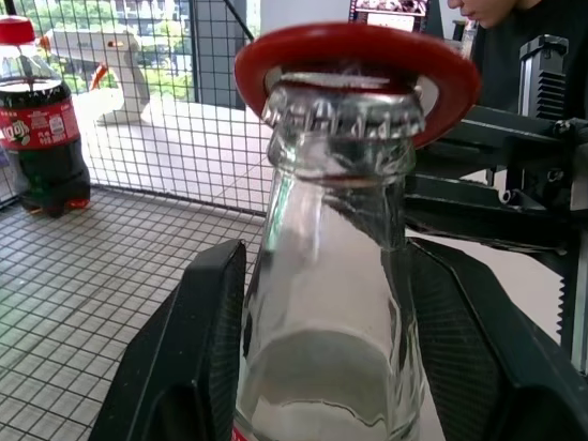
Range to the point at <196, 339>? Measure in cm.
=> approx. 6.3 cm
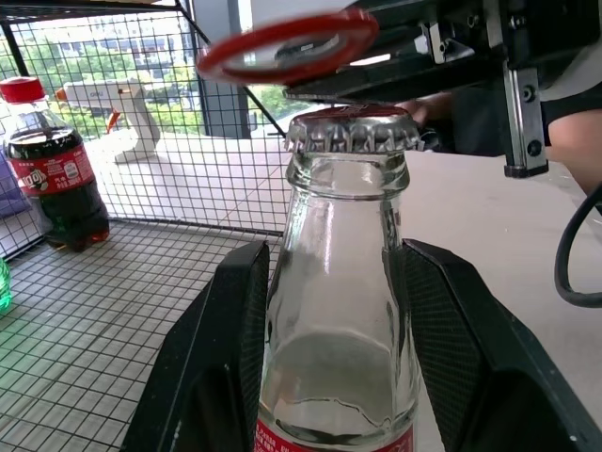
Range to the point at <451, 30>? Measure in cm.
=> approx. 13.8 cm
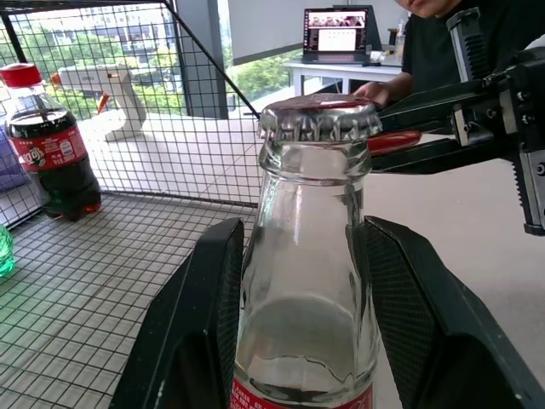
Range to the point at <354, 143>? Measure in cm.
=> approx. 8.8 cm
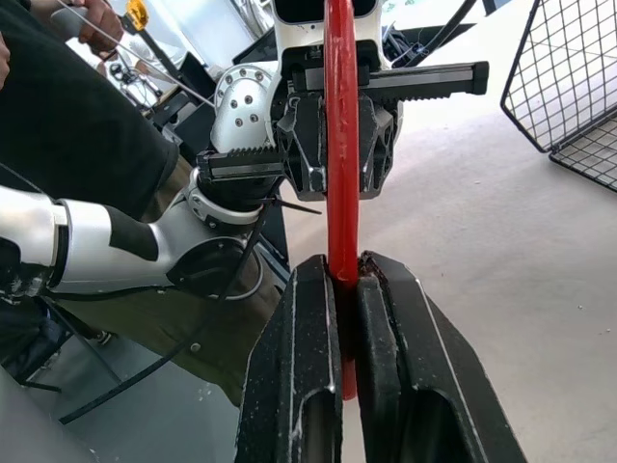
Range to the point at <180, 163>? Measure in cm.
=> approx. 76.8 cm
